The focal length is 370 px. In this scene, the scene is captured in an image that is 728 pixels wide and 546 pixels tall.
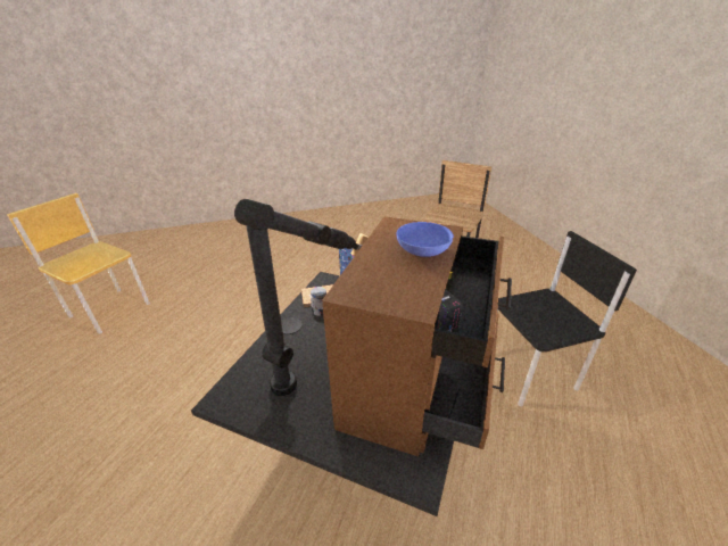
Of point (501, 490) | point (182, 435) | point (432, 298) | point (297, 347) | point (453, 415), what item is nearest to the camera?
point (432, 298)

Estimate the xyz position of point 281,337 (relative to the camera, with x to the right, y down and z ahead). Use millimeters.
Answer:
(-257, 200, 1155)

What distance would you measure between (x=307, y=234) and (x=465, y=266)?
20.08 inches

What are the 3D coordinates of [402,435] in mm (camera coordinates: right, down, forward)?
(107, 456, 1043)

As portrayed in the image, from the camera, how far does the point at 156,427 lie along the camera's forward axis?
6.633 ft

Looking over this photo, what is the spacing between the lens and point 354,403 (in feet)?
3.416

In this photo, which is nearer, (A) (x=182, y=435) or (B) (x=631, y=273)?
(B) (x=631, y=273)

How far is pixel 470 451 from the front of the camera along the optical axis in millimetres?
1883

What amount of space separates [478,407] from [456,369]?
151 mm

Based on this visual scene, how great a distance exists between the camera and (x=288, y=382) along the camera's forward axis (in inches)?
49.57

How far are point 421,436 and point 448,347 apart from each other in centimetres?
35.0

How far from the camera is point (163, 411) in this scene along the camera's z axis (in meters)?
2.107

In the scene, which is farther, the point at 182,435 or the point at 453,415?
the point at 182,435

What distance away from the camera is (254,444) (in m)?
1.930

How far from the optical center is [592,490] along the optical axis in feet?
5.619

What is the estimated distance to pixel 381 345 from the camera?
0.885 metres

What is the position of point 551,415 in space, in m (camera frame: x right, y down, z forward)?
(1.033, 0.788, 2.048)

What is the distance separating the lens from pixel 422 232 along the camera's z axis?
1.113 metres

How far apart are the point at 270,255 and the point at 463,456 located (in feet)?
4.897

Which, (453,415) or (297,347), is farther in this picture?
(297,347)

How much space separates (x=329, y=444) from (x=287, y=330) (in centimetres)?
54.4

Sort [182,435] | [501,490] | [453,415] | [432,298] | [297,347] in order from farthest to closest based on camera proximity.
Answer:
[182,435] > [501,490] > [297,347] > [453,415] > [432,298]

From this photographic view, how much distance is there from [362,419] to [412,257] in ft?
1.592
